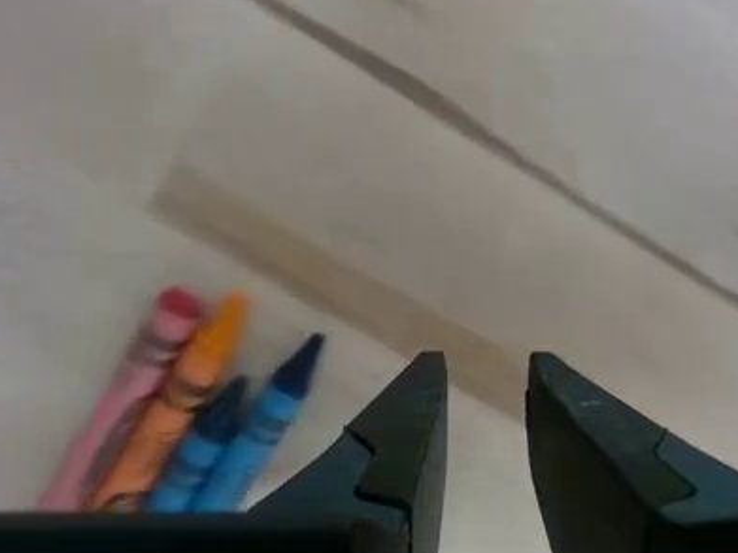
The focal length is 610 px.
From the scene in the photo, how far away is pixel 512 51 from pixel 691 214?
0.153ft

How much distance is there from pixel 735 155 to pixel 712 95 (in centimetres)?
1.2

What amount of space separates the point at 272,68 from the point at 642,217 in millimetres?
76

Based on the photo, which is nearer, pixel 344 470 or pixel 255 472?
pixel 344 470

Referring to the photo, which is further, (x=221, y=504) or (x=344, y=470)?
(x=221, y=504)

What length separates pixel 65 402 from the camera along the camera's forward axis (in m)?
0.130

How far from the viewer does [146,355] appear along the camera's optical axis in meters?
0.121

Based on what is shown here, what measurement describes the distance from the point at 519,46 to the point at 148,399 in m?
0.097

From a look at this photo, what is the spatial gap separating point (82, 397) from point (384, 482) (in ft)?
0.292

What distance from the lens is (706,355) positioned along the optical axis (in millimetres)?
118

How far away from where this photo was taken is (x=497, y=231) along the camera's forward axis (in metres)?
0.117

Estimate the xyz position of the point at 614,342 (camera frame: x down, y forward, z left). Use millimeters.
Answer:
(13, 119, -50)

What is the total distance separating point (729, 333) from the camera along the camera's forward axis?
0.382ft

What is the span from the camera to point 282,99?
11.7 centimetres

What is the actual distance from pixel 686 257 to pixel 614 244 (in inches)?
0.58

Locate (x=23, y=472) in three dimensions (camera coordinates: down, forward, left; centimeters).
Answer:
(4.0, 13.4, 7.0)

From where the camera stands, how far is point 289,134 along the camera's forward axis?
11.8cm

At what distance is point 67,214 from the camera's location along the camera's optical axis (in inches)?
4.88

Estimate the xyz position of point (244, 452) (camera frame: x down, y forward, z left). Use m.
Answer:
(0.034, 0.122, 0.024)

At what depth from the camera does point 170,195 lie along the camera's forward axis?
122 millimetres
